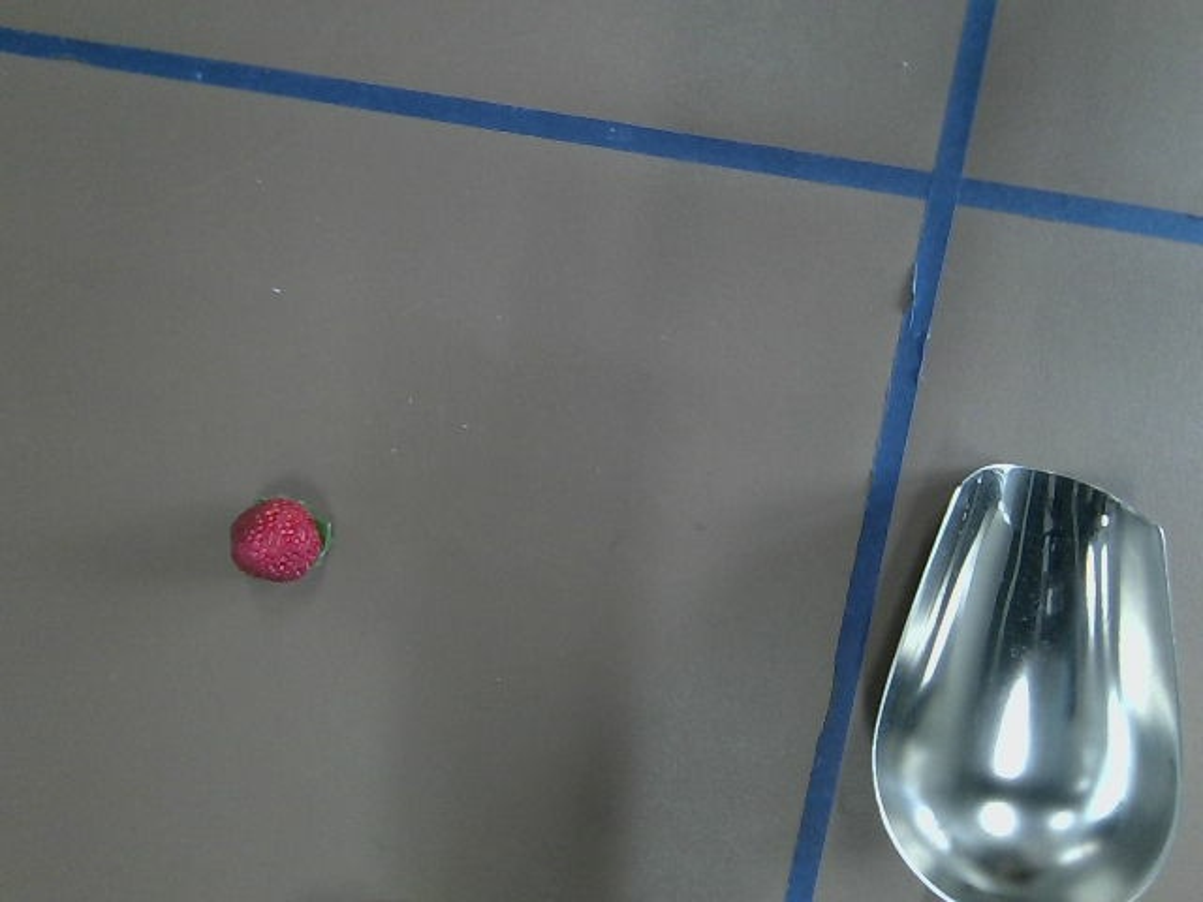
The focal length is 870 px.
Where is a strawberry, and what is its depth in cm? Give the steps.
Pixel: (277, 540)
Edge pixels: (232, 540), (328, 540)
Size in pixels = 328 - 232 = 96 px
Physical size ≈ 3.3 cm
Distance from the camera = focal length * physical size / size in pixels = 870 * 3.3 / 96 = 29.9 cm
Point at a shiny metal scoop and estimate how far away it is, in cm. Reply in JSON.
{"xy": [1025, 737], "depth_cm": 29.5}
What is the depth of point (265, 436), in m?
0.338
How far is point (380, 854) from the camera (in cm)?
33.7
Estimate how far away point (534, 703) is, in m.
0.331
